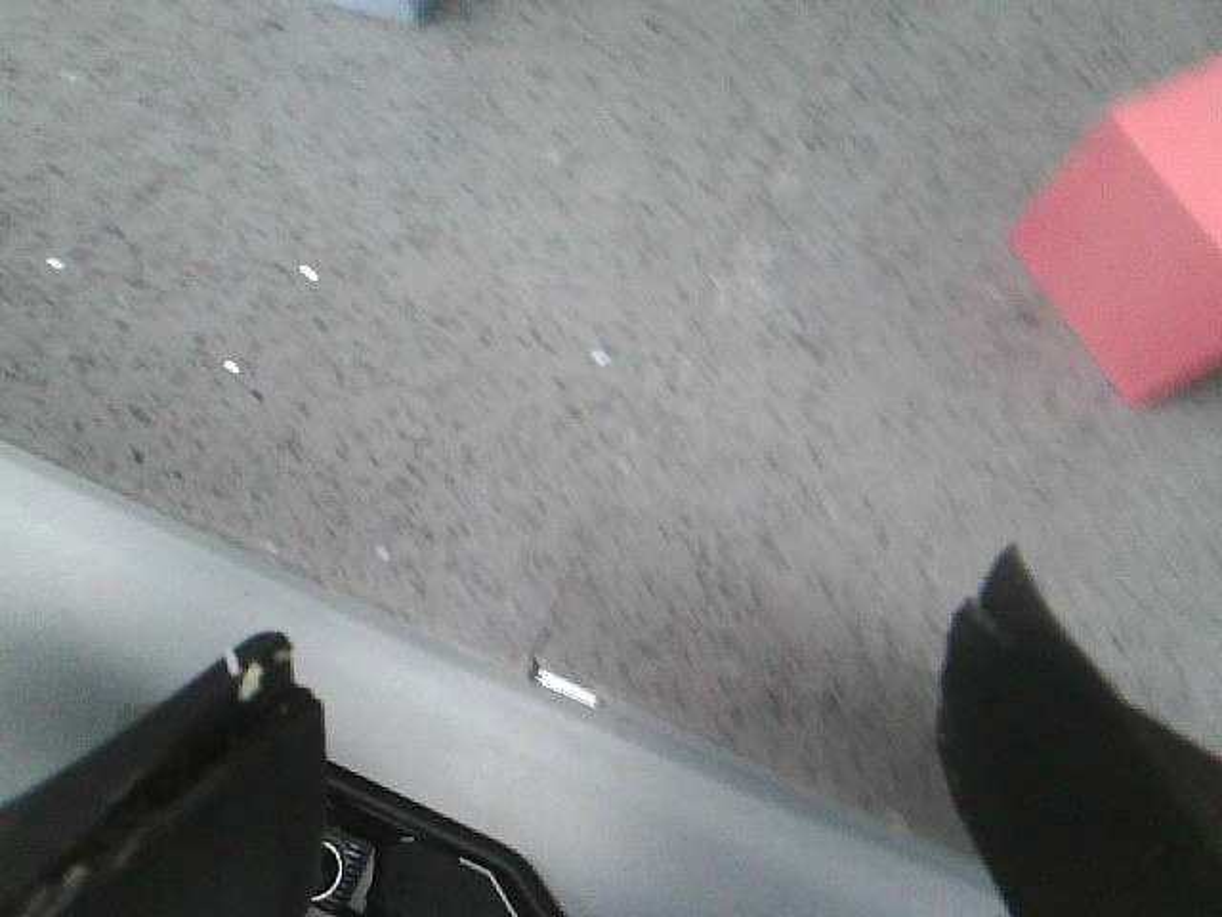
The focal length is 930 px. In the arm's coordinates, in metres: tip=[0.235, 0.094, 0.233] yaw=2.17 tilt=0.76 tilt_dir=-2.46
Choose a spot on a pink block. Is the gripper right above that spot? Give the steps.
Pink block: at (1117, 237)
Spot straight below the gripper: (663, 758)
Offset right in the image ≈ 0.117 m
Offset up in the image ≈ 0.114 m
Image right, in the arm's axes = (cos(yaw), sin(yaw)) = (cos(2.17), sin(2.17)) = (-0.564, 0.826)
Image up, in the arm's axes = (-sin(yaw), cos(yaw)) = (-0.826, -0.564)
Move = offset right × image right + offset up × image up = 0.117 × (-0.564, 0.826) + 0.114 × (-0.826, -0.564) = (-0.160, 0.032) m
New position = tip + move = (0.235, 0.094) + (-0.160, 0.032) = (0.075, 0.126) m
Length of the move = √((-0.160)² + 0.032²) = 0.163 m
Lined up (within 0.02 m)? 0.163 ≥ 0.02, so no
